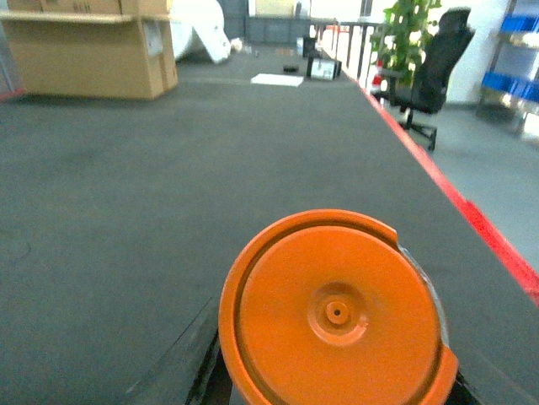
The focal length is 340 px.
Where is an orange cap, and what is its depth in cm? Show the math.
Position in the image: (332, 320)
Edge pixels: (220, 307), (440, 307)
Span in pixels = 440 - 220 = 220 px
Physical span ≈ 4.5 cm
Depth = focal length × physical span / span in pixels = 340 × 4.5 / 220 = 7.0 cm
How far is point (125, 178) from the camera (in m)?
0.648
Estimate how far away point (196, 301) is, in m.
0.387
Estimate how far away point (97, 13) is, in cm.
104.8
